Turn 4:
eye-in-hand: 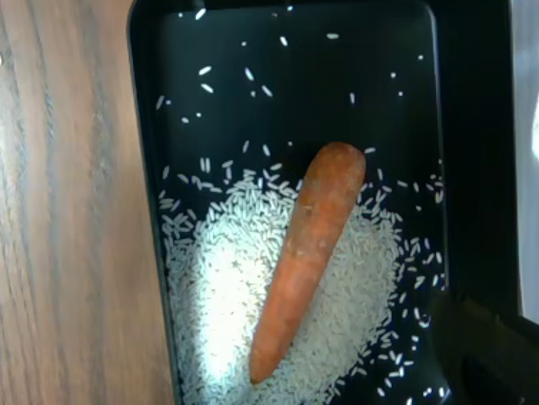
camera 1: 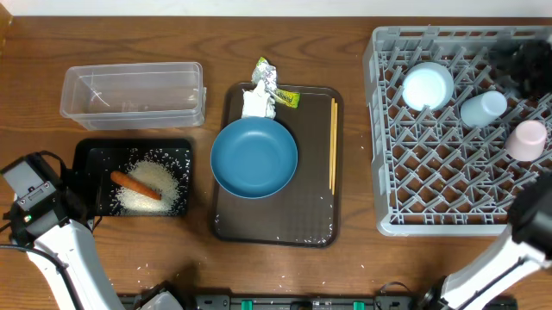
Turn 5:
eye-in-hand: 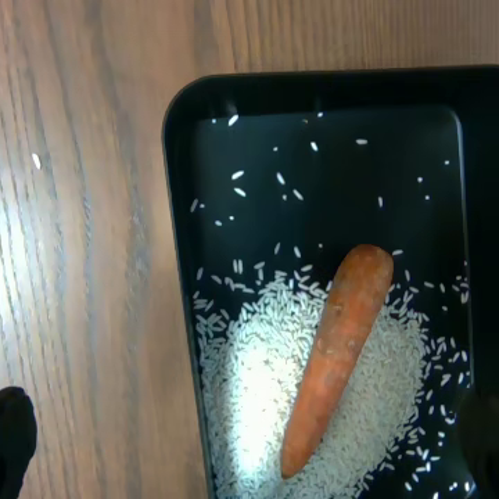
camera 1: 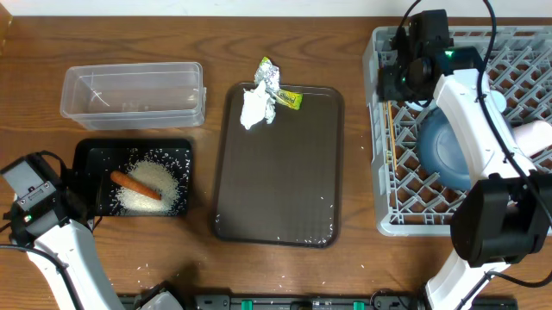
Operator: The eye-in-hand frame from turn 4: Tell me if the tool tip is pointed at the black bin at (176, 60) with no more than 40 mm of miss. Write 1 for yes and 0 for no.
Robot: 1
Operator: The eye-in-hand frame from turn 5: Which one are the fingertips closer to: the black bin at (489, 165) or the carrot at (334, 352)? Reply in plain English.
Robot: The carrot is closer.
